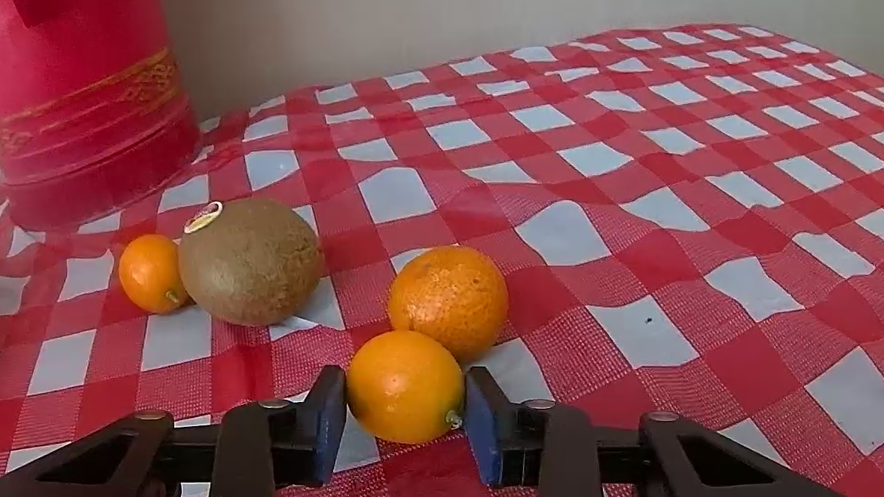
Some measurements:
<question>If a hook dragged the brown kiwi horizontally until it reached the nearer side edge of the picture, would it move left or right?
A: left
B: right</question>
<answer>A</answer>
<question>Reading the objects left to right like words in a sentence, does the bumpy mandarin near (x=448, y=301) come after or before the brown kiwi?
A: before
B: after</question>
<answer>B</answer>
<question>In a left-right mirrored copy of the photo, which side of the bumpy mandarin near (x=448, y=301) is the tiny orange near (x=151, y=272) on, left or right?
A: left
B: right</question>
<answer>B</answer>
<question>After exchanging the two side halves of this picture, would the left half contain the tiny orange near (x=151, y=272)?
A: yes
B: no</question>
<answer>B</answer>
